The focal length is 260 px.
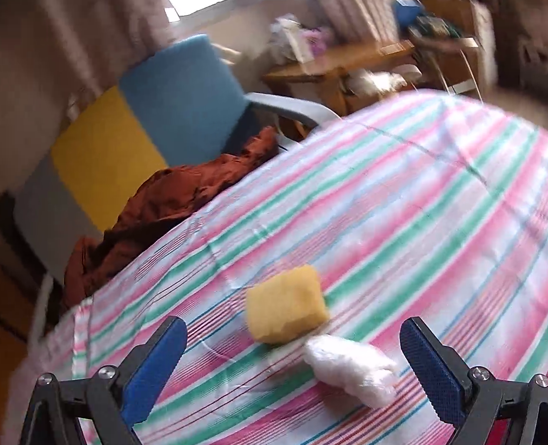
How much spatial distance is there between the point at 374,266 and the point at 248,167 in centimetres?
39.8

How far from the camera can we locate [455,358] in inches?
2.49

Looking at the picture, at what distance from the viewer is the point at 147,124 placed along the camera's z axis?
0.803m

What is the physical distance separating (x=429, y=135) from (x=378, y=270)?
10.37 inches

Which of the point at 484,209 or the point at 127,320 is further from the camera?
the point at 127,320

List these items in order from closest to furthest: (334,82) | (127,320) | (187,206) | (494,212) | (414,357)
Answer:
(414,357) → (494,212) → (127,320) → (187,206) → (334,82)

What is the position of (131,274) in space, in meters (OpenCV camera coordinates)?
(-0.260, 0.089, 0.407)

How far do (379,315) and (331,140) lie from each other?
0.327 m

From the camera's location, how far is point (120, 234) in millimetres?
522

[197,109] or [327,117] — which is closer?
[327,117]

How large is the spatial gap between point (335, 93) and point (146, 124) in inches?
26.83

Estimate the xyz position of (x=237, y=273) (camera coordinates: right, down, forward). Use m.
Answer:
(-0.045, 0.062, 0.306)

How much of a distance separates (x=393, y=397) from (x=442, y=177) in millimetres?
266

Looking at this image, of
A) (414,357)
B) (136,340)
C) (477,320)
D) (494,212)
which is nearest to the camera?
(414,357)

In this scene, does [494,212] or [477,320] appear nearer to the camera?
[477,320]

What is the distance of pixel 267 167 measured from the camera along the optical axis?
45.1 centimetres

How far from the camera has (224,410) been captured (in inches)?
7.44

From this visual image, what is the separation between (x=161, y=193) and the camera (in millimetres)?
536

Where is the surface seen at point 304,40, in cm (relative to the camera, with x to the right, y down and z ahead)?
(11.6, -81.8, 92.9)

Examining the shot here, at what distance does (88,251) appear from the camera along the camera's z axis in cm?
56.0

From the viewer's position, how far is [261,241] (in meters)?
0.328

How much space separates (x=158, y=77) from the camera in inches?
30.18

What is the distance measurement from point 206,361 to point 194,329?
0.047 meters
